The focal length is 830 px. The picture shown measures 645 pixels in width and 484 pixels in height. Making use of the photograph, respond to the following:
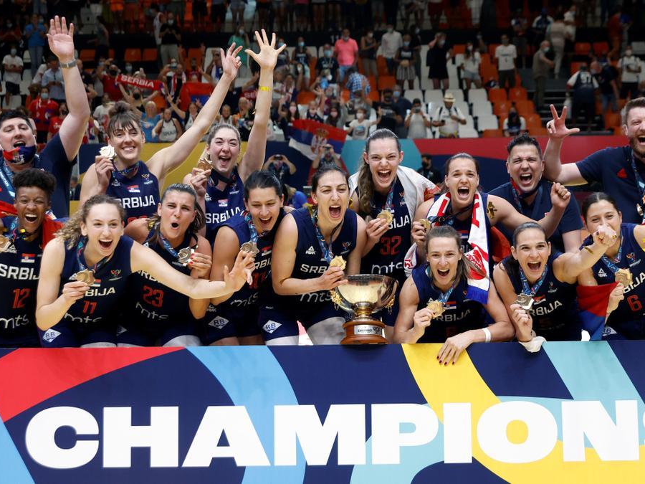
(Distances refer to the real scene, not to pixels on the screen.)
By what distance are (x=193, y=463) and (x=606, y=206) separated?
2757 mm

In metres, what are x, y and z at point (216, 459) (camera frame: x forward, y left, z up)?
(4.26, 0.55, -1.11)

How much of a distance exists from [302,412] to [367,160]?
1.87m

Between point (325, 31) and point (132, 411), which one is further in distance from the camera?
point (325, 31)

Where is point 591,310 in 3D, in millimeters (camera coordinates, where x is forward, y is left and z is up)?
(4693, -1538, -393)

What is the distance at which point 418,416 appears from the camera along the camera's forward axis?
4.29 meters

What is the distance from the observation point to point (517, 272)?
15.7 feet

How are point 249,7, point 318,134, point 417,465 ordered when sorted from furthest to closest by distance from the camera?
point 249,7 > point 318,134 > point 417,465

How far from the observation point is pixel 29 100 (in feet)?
49.2

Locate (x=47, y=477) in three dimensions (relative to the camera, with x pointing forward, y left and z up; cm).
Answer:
(424, 140, -119)

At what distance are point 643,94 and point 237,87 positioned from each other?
7925mm

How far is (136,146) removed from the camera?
18.5 feet

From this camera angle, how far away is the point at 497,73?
18.5 m

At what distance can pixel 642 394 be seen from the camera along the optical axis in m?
4.33

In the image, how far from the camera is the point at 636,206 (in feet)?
18.6

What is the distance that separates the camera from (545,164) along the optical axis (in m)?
5.95

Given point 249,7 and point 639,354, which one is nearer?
point 639,354

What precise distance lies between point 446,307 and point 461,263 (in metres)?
0.27

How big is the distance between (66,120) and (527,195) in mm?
3170

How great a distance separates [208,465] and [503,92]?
1492 centimetres

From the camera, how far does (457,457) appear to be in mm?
4259

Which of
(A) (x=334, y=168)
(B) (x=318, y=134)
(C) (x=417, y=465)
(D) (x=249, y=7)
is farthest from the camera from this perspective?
(D) (x=249, y=7)

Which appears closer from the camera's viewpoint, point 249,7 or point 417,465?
point 417,465
